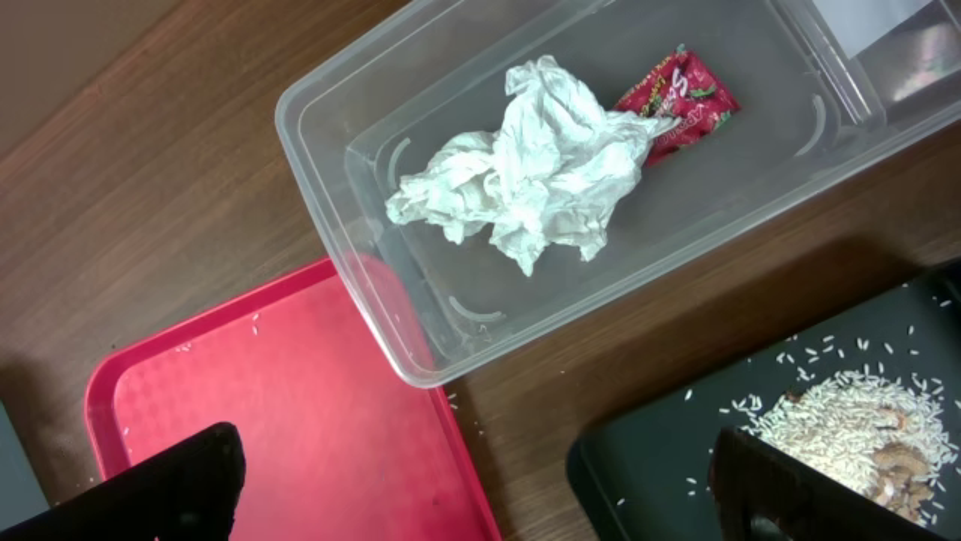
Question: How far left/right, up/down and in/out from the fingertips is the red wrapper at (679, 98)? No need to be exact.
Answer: right 13 centimetres, up 4 centimetres, forward 25 centimetres

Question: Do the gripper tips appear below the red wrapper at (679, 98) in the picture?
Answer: yes

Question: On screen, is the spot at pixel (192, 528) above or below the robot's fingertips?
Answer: below

